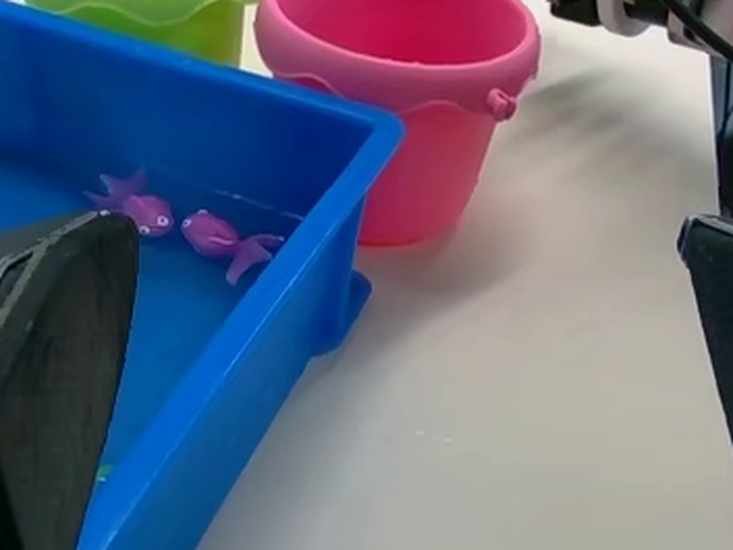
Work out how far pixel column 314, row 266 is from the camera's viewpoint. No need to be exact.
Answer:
23 centimeters
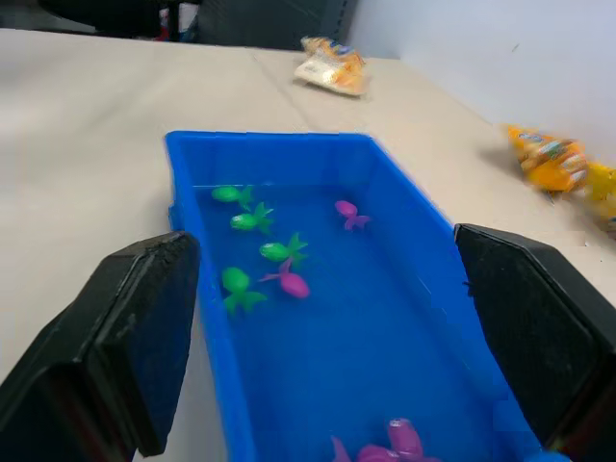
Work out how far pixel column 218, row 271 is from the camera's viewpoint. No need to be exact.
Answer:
27 centimeters
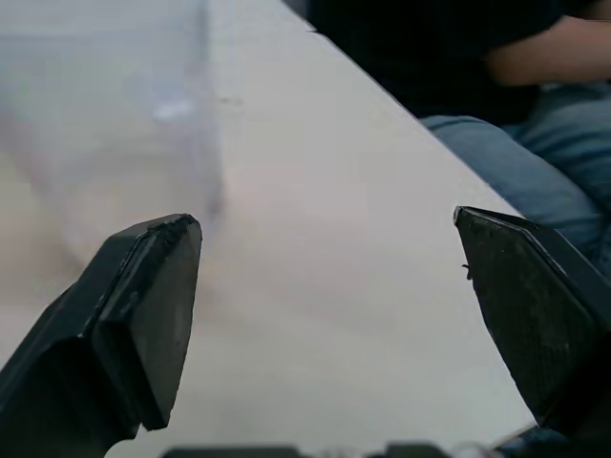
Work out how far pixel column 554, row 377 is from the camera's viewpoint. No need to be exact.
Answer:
6 centimeters
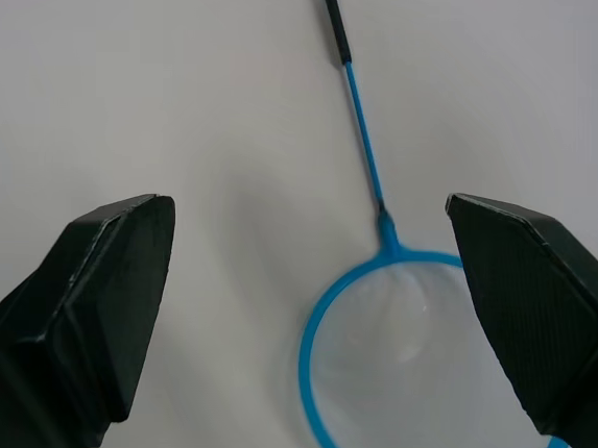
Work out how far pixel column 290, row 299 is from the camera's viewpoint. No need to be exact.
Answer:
15 centimeters
